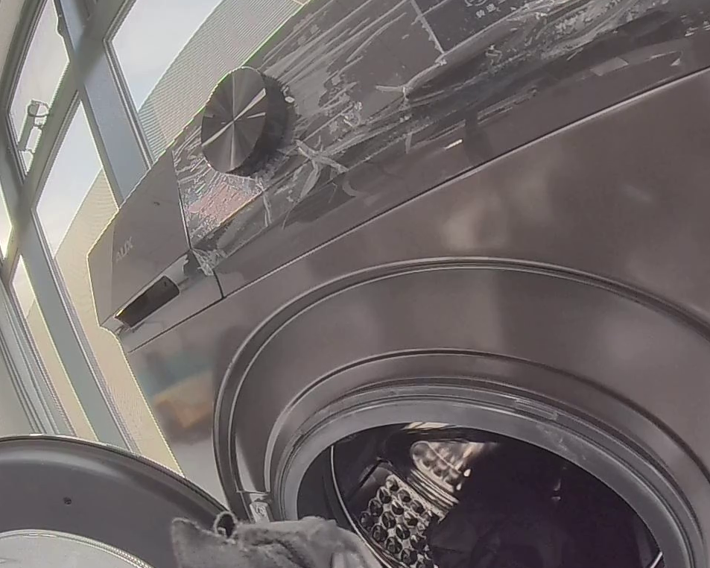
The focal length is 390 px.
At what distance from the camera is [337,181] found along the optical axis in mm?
183

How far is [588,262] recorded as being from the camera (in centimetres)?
14.4

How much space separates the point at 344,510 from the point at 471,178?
34.6 cm

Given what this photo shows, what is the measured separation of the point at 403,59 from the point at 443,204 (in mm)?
64

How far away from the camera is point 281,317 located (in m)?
0.23

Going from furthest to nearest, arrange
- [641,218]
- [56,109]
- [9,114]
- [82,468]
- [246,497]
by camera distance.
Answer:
[9,114] > [56,109] > [246,497] > [82,468] > [641,218]

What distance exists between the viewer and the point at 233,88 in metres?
0.20

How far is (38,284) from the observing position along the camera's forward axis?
6.392 feet

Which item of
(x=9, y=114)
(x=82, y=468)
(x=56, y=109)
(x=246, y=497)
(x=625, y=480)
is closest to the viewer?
(x=625, y=480)

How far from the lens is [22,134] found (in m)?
1.61

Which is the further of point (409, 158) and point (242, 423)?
point (242, 423)

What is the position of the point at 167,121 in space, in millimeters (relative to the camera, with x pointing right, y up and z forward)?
(-617, 562, 1175)

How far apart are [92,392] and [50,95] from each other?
5.585 ft

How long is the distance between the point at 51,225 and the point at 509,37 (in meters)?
2.58

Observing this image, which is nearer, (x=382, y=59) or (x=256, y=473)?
(x=382, y=59)

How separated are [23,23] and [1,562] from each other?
2596 mm

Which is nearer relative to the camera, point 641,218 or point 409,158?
point 641,218

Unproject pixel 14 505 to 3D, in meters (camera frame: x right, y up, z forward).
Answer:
(-0.292, -0.186, 0.223)

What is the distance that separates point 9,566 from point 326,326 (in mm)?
356

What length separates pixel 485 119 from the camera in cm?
14.6

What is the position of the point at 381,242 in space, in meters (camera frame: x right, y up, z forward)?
(0.012, 0.020, 0.185)

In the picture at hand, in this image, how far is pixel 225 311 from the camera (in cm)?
25.2

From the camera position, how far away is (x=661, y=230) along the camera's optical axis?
0.415ft
